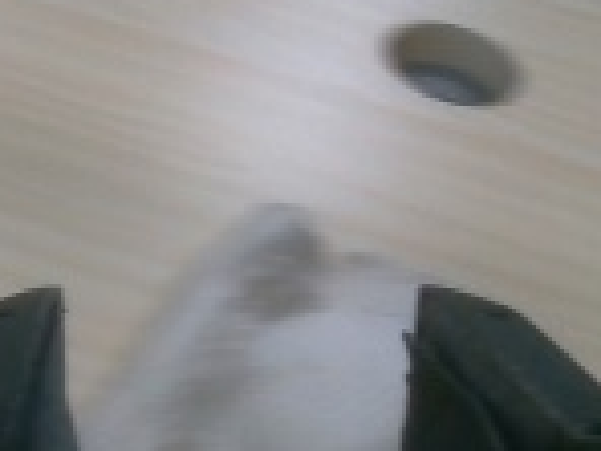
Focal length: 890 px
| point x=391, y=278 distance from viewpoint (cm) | 24.8 |
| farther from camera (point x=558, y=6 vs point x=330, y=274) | point x=558, y=6 |
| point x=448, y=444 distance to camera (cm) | 8.9 |
